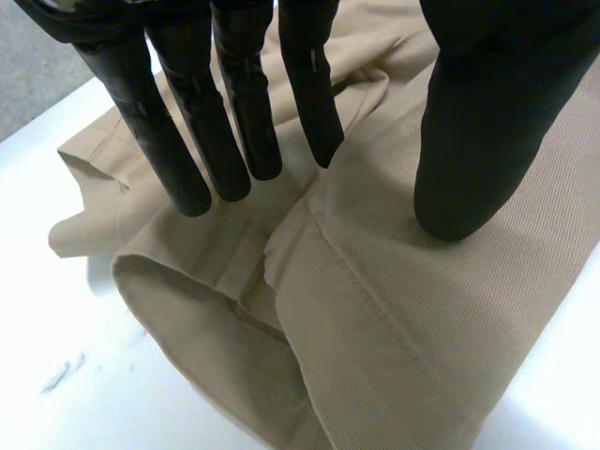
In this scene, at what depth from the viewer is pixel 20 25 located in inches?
21.77

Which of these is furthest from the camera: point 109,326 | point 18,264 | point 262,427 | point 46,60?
point 46,60

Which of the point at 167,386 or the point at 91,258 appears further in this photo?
the point at 91,258

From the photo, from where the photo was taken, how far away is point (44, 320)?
22.3 cm

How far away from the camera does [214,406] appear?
14.7cm

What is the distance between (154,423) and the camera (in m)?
0.152

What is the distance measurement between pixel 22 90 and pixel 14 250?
1.385ft

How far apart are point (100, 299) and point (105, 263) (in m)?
0.029

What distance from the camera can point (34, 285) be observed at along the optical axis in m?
0.253

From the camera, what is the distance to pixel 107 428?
15.9 centimetres

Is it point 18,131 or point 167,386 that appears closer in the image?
point 167,386

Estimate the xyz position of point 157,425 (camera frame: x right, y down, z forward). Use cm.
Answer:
(-5.9, 8.1, 15.1)

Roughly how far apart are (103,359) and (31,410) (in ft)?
0.139

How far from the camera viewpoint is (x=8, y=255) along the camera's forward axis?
30.1 cm

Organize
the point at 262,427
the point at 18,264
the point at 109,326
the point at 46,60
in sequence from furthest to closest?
1. the point at 46,60
2. the point at 18,264
3. the point at 109,326
4. the point at 262,427

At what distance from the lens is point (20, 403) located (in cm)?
18.7

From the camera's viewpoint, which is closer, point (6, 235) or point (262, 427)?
point (262, 427)

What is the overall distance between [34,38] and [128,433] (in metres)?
0.658

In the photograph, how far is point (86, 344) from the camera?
196 millimetres

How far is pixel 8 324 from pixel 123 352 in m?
0.113

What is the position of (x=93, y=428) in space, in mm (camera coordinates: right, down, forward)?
(-92, 89, 161)

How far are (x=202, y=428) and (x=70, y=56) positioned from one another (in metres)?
0.680

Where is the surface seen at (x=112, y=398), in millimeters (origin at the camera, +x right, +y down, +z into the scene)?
(-86, 78, 167)
